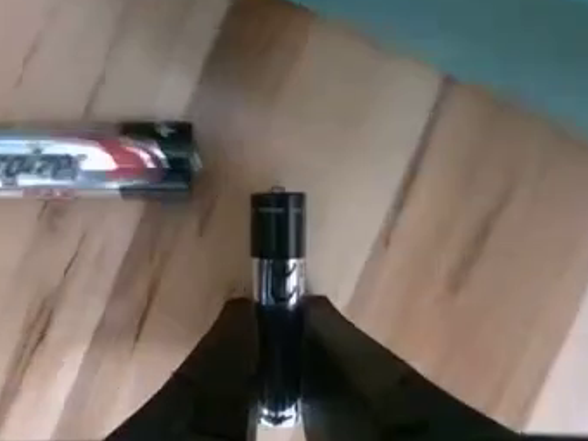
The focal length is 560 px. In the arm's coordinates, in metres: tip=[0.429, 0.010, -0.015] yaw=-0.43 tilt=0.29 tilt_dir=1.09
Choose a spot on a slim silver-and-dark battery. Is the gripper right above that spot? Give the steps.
Slim silver-and-dark battery: pixel (277, 291)
Where the gripper would land: (278, 328)
Error right in the image ≈ -0.002 m
Error up in the image ≈ 0.010 m
Image right, in the arm's axes = (cos(yaw), sin(yaw)) = (cos(-0.43), sin(-0.43)) = (0.909, -0.417)
Image up, in the arm's axes = (-sin(yaw), cos(yaw)) = (0.417, 0.909)
Move = error right × image right + error up × image up = -0.002 × (0.909, -0.417) + 0.010 × (0.417, 0.909) = (0.002, 0.010) m
Target = tip + move = (0.429, 0.010) + (0.002, 0.010) = (0.431, 0.020) m
Distance to move = √(0.002² + 0.010²) = 0.010 m
Lined up (within 0.02 m)? 0.010 < 0.02, so yes
